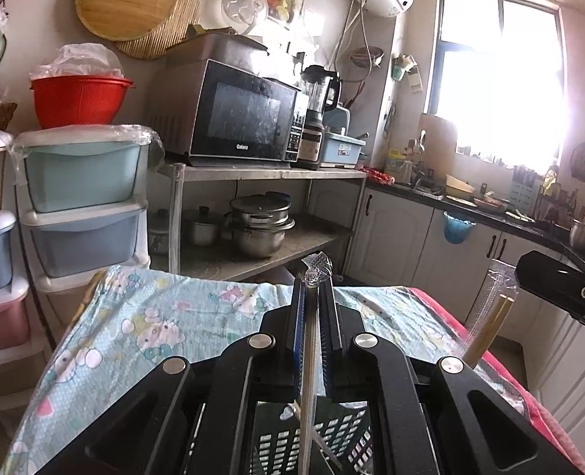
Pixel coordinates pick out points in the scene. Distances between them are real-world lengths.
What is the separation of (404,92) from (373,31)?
1.728 ft

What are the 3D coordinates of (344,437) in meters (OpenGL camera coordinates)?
(0.048, -0.197, -0.215)

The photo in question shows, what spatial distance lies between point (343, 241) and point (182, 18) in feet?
4.67

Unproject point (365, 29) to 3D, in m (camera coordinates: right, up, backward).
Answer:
(0.500, 1.468, -1.489)

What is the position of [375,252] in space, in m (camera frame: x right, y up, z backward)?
(0.487, -0.091, -1.582)

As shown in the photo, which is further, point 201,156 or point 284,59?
point 284,59

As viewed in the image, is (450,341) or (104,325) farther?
(450,341)

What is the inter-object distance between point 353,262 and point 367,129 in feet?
2.94

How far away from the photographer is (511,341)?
115.6cm

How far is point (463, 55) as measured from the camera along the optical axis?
4.964 ft

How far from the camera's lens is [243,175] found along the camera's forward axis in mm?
771

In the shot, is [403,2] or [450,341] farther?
[403,2]

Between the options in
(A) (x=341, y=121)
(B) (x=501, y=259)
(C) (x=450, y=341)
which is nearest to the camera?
(C) (x=450, y=341)

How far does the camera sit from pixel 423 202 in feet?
4.48

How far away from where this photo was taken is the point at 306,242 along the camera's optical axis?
1312mm

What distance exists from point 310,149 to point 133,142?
70.5 cm

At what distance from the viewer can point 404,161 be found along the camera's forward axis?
168.2 centimetres

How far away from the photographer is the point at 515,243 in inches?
42.88

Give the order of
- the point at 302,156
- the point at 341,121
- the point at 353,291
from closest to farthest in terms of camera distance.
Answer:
the point at 353,291 → the point at 302,156 → the point at 341,121

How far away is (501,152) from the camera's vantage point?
1496mm

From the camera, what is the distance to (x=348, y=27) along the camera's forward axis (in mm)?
1259

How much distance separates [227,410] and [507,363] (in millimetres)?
1669

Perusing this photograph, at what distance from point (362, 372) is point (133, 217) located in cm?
66.8
